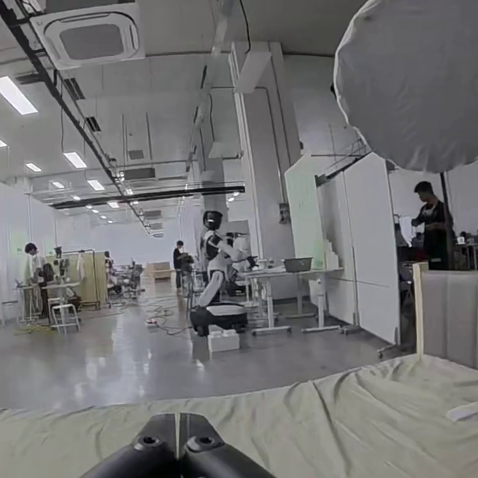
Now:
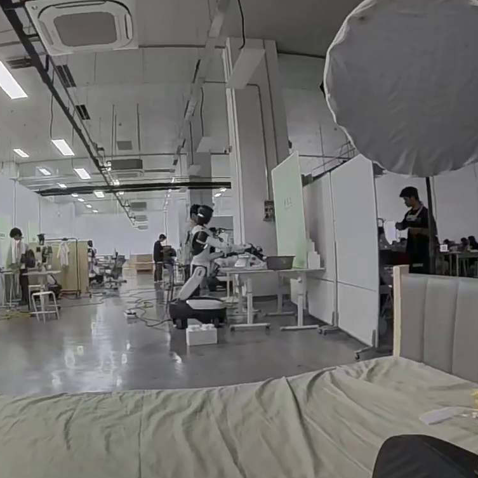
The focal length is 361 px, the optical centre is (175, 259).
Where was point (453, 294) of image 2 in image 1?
[474, 289]
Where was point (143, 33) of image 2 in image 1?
[149, 42]
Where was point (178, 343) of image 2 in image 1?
[200, 350]
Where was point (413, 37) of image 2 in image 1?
[419, 33]
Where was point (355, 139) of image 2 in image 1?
[368, 138]
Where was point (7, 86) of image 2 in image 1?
[17, 102]
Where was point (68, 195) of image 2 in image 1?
[83, 207]
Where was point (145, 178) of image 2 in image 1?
[158, 186]
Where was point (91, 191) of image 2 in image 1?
[105, 202]
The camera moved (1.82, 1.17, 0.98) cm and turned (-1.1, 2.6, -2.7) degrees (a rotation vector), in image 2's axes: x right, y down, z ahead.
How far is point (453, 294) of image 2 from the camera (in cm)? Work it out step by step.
Same point in image 1: (474, 289)
Lens distortion: too large to triangulate
Depth by eye ≈ 101.2 cm
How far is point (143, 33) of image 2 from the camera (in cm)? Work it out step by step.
Same point in image 1: (149, 42)
Lens distortion: too large to triangulate
Depth by eye ≈ 582.4 cm
